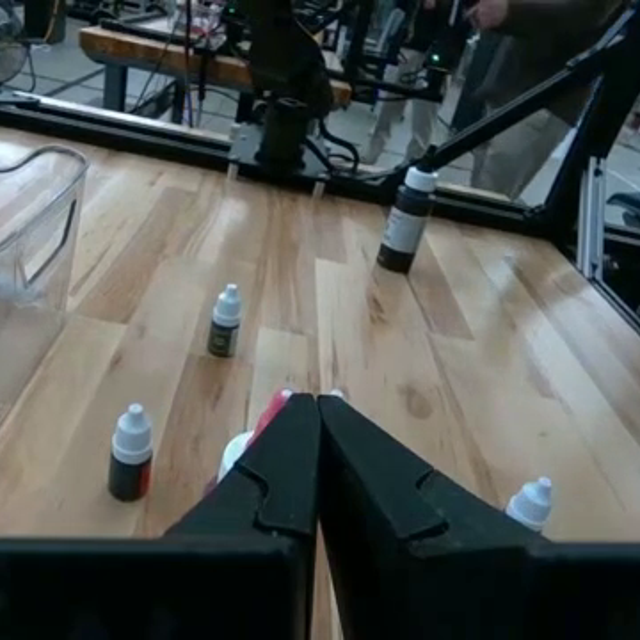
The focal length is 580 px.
Question: After going 40 inches forward, am I still short of the small bottle located at <411, 210>? Reply YES or NO.
Answer: NO

Question: In the approach direction, what's the distance between the fingertips and the white cap located at <134, 425>? Give it in inches.
Answer: 4.8 inches

Question: Could you tell me how far to the left or right the small bottle located at <411, 210> is from the fingers? Give it in inches.
Answer: right by 4.6 inches

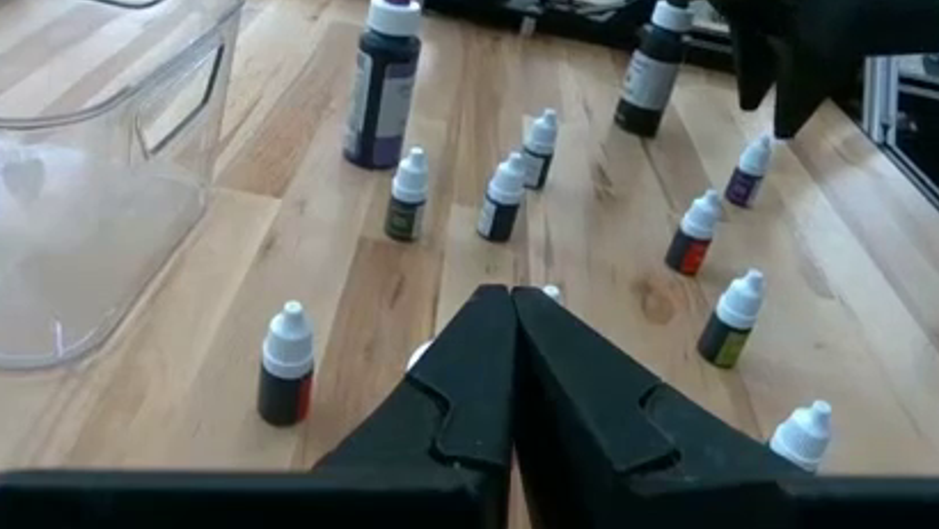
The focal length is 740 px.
Question: After going 2 inches forward, am I still short of the white cap located at <292, 328>? Reply YES or NO.
Answer: YES

Question: In the approach direction, what's the distance between the fingertips and the small bottle located at <729, 326>? Give it in inches.
Answer: 7.7 inches

Question: Could you tell me how far to the left or right the small bottle located at <729, 326> is from the fingers? Give it in inches.
Answer: right by 4.4 inches

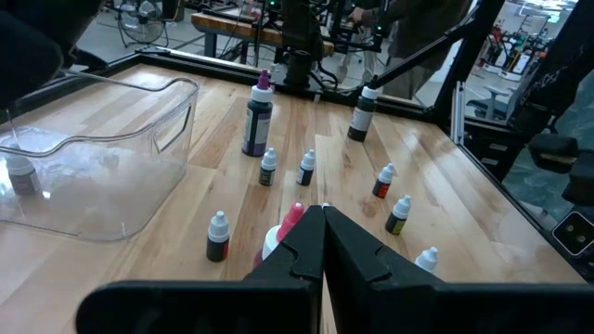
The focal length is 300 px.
Question: After going 8 inches forward, am I still short of the purple bottle located at <258, 114>? Reply YES or NO.
Answer: YES

Question: In the approach direction, what's the distance between the fingertips and the white cap located at <219, 222>? Give it in inches.
Answer: 4.7 inches

Question: Could you tell me how far to the left or right the white cap located at <219, 222> is from the fingers? Give it in inches.
Answer: left by 3.0 inches

